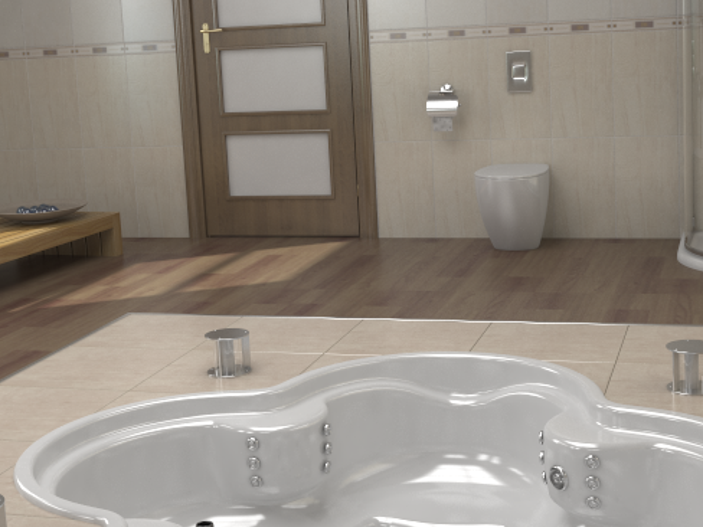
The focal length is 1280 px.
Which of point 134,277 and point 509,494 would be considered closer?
point 509,494

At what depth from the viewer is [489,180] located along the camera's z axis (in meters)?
5.90

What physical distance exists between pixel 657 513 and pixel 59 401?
1861 millimetres

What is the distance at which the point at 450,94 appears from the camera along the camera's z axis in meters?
6.37

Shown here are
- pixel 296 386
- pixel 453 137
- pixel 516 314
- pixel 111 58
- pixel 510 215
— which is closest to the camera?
pixel 296 386

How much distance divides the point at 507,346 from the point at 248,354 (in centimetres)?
90

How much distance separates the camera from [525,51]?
6.22m

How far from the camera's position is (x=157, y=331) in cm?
490

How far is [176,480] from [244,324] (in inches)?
42.9

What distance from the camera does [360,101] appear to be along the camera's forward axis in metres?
6.51

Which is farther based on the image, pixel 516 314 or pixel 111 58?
pixel 111 58

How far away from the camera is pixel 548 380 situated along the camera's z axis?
13.5 feet

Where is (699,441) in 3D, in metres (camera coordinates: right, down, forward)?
(0.95, 0.48, 3.51)

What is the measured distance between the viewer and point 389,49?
643cm

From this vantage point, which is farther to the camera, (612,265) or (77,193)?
(77,193)

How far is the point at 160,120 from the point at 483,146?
1.77 m

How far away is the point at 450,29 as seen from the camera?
631 centimetres

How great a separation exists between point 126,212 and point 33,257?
0.63 m

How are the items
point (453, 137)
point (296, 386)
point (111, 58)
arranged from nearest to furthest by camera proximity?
point (296, 386)
point (453, 137)
point (111, 58)

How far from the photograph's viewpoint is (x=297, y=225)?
678 cm

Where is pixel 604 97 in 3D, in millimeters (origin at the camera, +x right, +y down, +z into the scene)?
(1224, -807, 6164)

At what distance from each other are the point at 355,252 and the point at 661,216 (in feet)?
4.92

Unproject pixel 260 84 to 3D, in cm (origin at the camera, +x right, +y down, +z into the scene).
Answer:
(-48, -95, 670)
